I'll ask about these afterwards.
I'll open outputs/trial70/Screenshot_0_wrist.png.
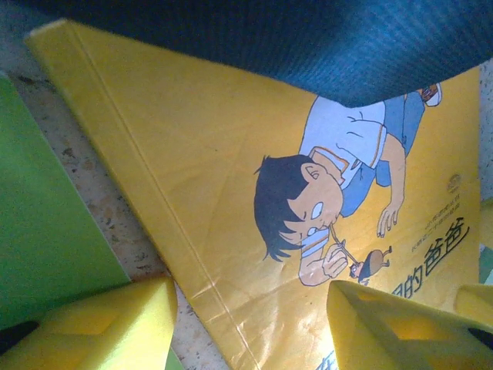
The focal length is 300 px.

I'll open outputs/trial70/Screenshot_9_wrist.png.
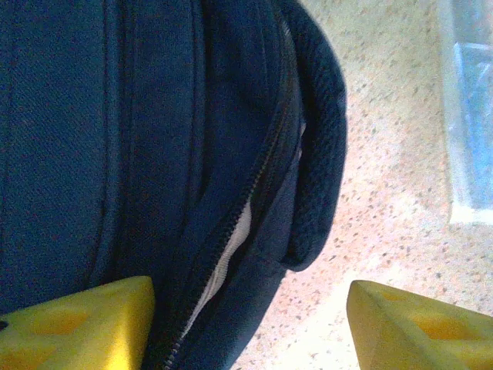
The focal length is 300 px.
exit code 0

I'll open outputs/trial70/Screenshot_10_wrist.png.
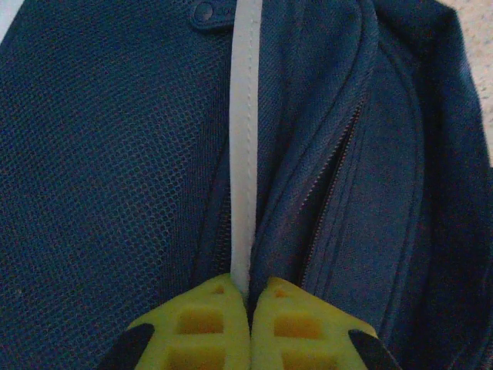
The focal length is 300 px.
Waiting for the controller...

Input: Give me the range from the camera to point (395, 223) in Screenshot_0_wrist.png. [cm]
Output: 12.9
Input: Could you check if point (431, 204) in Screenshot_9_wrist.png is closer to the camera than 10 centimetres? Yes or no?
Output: No.
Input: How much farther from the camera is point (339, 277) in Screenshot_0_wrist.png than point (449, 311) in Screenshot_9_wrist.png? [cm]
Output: 5.3
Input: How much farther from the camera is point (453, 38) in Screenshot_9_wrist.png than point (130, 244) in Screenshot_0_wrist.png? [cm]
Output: 15.5
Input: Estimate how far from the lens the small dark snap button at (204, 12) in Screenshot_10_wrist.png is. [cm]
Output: 11.1
